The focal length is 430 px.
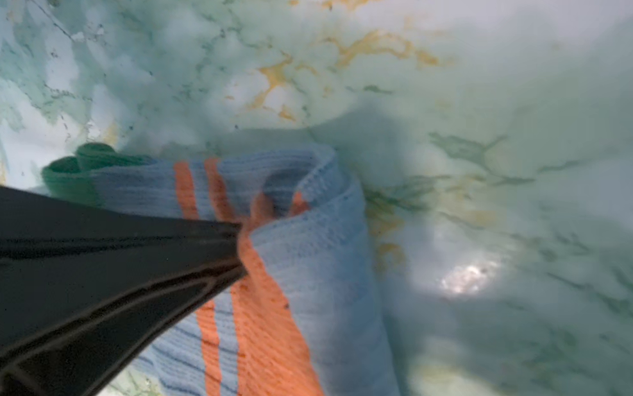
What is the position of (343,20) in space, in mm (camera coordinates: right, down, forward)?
(6, -40, 104)

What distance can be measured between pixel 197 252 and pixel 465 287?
67 millimetres

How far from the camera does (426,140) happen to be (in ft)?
0.33

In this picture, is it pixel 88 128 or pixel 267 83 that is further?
pixel 88 128

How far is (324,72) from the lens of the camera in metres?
0.11

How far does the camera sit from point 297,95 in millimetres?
117

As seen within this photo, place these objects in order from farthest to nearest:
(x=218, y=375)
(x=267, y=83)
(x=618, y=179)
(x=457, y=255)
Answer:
1. (x=218, y=375)
2. (x=267, y=83)
3. (x=457, y=255)
4. (x=618, y=179)

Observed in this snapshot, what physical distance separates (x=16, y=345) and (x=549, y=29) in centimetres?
11.5

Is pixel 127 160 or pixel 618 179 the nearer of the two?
pixel 618 179

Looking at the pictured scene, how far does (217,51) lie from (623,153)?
0.10 m

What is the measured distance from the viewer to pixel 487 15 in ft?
0.28

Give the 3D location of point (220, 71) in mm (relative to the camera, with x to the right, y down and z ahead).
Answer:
(-29, -36, 131)

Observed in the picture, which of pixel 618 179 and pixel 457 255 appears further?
pixel 457 255

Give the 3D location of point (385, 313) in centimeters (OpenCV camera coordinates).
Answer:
(1.9, 3.0, 11.7)

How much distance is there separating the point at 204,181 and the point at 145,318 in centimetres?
4.2

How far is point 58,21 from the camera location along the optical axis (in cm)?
18.0

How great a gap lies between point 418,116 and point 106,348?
101mm

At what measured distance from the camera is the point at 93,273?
95mm

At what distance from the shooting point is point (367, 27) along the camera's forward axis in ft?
0.33

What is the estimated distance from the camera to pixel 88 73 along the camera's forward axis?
17.6 cm

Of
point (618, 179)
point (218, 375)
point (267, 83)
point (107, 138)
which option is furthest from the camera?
point (107, 138)

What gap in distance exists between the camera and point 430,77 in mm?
95

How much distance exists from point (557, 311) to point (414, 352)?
0.04 meters
